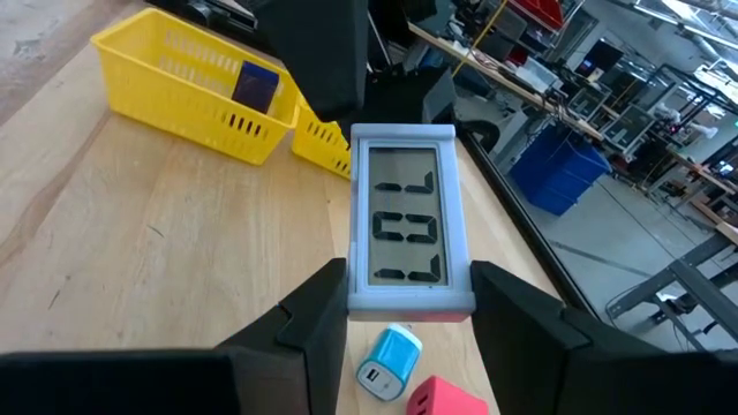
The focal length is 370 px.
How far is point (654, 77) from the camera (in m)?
4.455
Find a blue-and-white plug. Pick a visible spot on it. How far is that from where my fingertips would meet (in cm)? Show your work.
Where the fingertips would meet: at (407, 272), depth: about 10.9 cm
Blue-and-white plug: at (388, 364), depth: about 22.0 cm
Forward = object depth - fingertip depth = 22.0 - 10.9 = 11.1 cm
Right of the fingertips: about -0.1 cm
Down from the fingertips: about 7.4 cm
Straight-line distance = sqrt(forward^2 + right^2 + down^2) = sqrt(11.1^2 + (-0.1)^2 + 7.4^2) = 13.3 cm
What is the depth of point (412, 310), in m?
0.097
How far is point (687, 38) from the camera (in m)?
4.228
